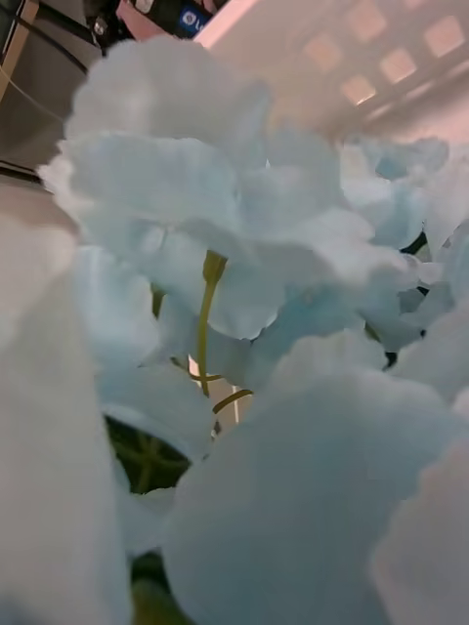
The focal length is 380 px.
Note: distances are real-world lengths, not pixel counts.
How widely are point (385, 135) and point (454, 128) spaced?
41 millimetres

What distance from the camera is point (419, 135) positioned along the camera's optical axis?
0.770ft

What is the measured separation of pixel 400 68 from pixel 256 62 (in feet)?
0.27

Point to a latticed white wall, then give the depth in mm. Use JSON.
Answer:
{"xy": [391, 59], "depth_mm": 212}

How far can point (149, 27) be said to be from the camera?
455 millimetres

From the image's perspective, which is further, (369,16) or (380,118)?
(380,118)

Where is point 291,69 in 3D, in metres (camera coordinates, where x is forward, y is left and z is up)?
(0.219, -0.034, 0.140)

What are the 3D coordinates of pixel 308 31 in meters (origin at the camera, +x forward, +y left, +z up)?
(0.198, -0.040, 0.147)

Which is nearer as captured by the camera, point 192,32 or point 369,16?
point 369,16

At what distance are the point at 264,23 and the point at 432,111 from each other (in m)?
0.11

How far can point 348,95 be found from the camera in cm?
23.5

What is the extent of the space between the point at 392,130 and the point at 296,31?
0.294 feet

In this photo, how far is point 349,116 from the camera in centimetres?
24.9

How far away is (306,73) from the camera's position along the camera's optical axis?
0.727 ft

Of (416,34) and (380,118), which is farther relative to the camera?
(380,118)

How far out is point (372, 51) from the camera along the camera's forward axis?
8.19 inches

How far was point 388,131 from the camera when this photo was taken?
248 mm

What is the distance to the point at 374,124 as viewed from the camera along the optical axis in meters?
0.25
